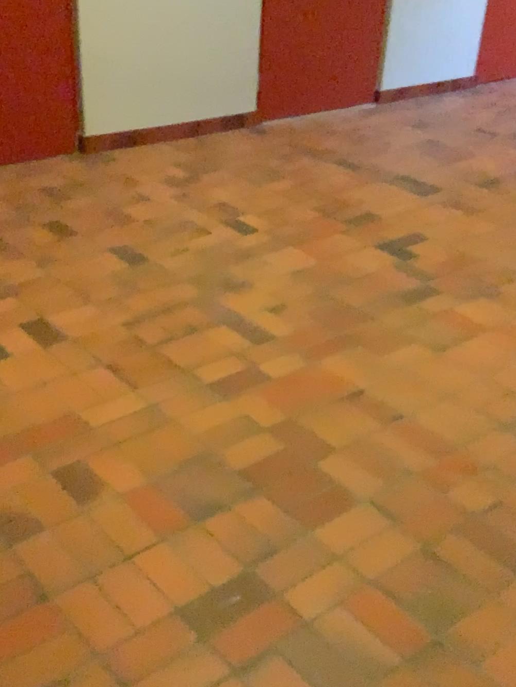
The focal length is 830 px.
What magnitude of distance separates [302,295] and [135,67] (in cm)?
215

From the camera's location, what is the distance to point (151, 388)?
2.64 metres

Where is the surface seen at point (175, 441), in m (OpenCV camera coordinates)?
(-0.24, 0.29, 2.40)

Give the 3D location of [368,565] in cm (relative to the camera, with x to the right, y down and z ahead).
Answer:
(27, 54, 200)

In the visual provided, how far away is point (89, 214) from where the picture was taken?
392 centimetres

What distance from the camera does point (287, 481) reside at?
2268 millimetres

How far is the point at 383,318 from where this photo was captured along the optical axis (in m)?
3.16

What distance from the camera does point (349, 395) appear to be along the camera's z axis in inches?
105

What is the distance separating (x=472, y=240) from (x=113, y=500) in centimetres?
241

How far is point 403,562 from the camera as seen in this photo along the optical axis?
2.01 m

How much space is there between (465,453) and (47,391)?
1289 millimetres

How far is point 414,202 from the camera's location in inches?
172

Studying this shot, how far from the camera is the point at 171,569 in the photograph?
76.9 inches

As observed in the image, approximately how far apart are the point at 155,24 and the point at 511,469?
3409mm

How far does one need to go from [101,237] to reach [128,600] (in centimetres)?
215

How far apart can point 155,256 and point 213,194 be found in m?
0.86

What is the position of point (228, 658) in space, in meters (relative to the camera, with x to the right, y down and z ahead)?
(-0.06, 0.66, 1.73)

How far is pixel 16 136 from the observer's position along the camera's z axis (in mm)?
4437
